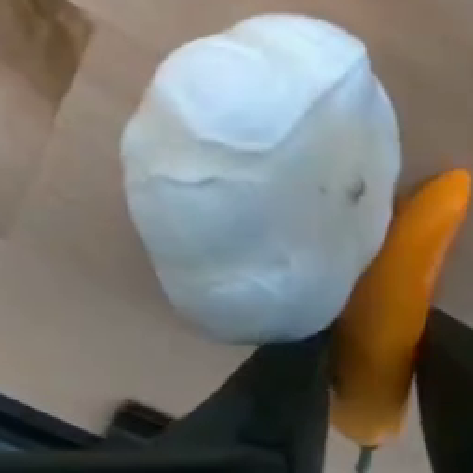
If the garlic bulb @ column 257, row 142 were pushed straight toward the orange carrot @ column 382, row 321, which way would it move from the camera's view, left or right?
right
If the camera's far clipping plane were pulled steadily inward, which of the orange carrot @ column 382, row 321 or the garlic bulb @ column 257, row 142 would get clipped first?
the orange carrot
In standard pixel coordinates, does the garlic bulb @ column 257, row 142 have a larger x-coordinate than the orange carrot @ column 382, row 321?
no
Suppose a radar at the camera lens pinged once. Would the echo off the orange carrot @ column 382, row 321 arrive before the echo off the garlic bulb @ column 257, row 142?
no
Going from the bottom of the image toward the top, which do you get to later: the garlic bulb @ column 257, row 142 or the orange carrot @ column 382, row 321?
the garlic bulb
